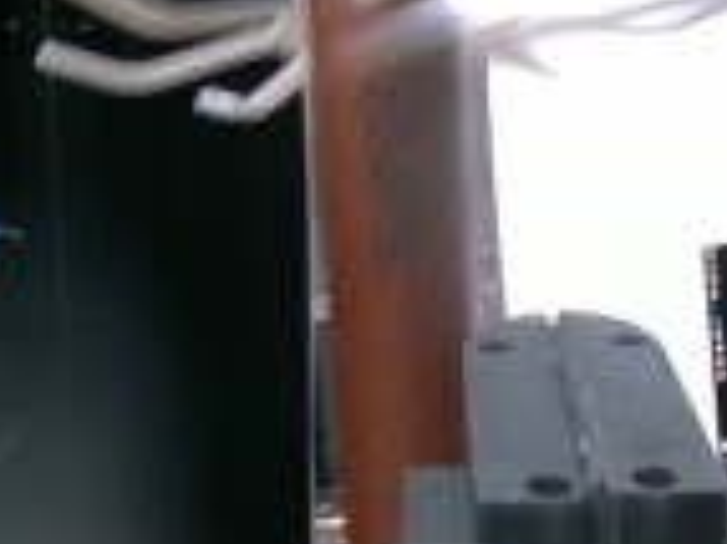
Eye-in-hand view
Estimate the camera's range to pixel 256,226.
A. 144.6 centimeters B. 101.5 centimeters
A
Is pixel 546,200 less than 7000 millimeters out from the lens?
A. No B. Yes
B
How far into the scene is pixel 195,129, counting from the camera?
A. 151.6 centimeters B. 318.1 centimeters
A
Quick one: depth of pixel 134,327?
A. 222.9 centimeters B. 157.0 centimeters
B
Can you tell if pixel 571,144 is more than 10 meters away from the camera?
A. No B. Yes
A
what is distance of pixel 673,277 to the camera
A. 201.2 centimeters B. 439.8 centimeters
B
